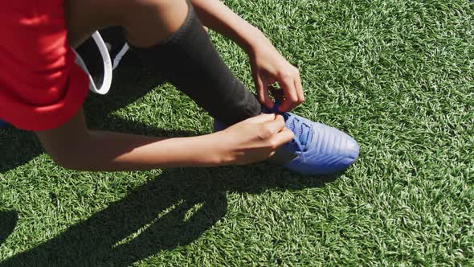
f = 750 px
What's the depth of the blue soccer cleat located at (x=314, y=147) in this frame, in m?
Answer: 1.49
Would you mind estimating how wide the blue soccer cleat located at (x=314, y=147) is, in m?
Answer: 0.10
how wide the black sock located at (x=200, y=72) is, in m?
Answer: 0.09
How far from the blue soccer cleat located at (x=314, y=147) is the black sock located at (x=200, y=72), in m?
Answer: 0.36
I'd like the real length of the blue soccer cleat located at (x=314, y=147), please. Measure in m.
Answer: 0.29
